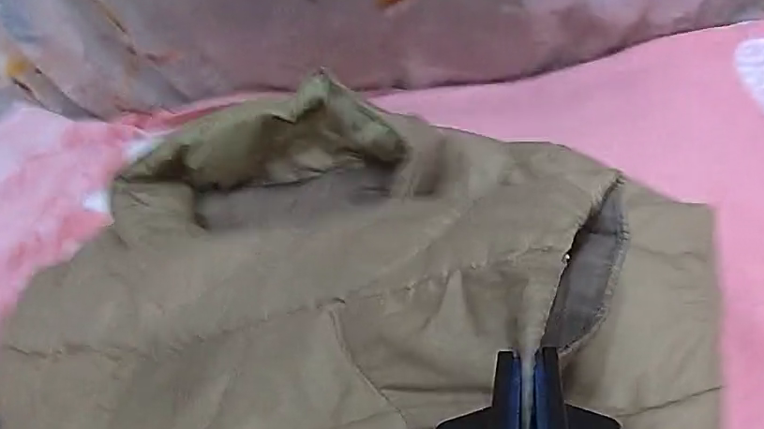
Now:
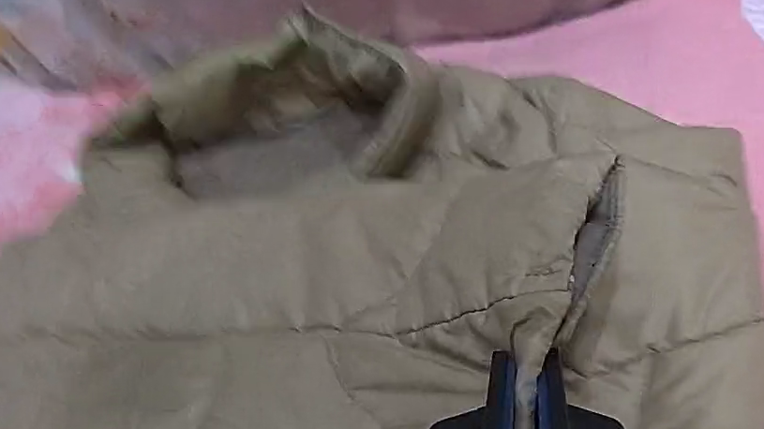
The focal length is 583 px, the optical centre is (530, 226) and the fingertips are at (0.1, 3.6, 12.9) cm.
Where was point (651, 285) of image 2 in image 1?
[620, 355]
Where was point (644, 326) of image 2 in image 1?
[611, 392]
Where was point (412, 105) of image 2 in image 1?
[419, 170]
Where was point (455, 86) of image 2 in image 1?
[459, 153]
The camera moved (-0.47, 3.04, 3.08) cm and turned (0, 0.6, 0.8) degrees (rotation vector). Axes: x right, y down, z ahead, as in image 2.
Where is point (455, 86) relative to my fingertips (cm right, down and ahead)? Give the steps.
In image 1: (459, 153)
Lens distortion: small
Without the rotation = (459, 153) rotated by (0, -0.6, -0.8) degrees = (452, 154)
Parallax in y = 154 - 86 = 68 px
Pixels from centre = 154 - 226 = -72 px
Depth = (focal length · move down - pixels from centre · move ahead) / parallax = (583 · 3.04 - (-72) · 3.08) / 68 = (1772.32 - (-221.76)) / 68 = 1994.08 / 68 = 29.3 cm
Right of the camera ≈ -3.9 cm
Down from the camera ≈ -7.2 cm
From the fingertips = (right, down, depth) - fingertips = (-3.9, -7.2, 29.3) - (0.1, 3.6, 12.9) = (-4.0, -10.8, 16.4) cm
Between the fingers? no
